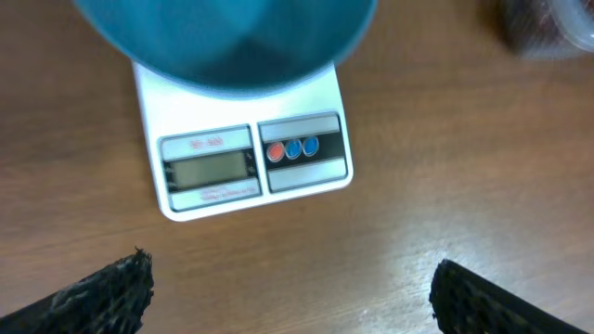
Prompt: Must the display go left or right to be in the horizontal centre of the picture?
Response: right

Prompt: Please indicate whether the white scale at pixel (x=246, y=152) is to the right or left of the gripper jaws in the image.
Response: left

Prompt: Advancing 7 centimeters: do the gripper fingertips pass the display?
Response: no

